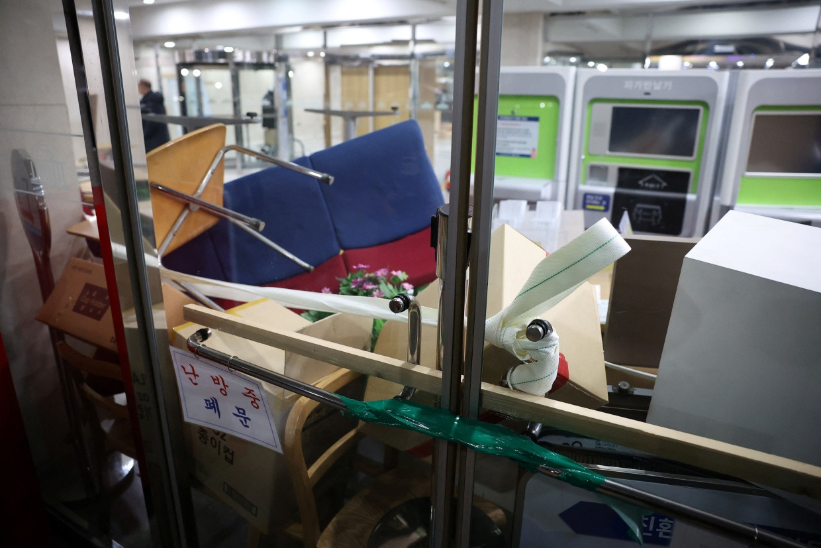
Operator: Depth estimate for the white plastic strap located at (x=298, y=297), please.
Robot: 178cm.
Operator: For this image, determine the depth of the green plastic tape located at (x=473, y=435).
Robot: 132cm.
Operator: how far between the wooden plank located at (x=318, y=349) and the white plastic strap located at (x=298, y=297)
Robot: 34cm.
Operator: I'd like the distance from the camera to the flower bouquet.
Robot: 215cm.
Operator: Is it more than 210cm from the camera to the wooden plank located at (x=318, y=349)? Yes or no?
Robot: No.
Operator: Point (x=302, y=236) — depth?
Robot: 288cm.
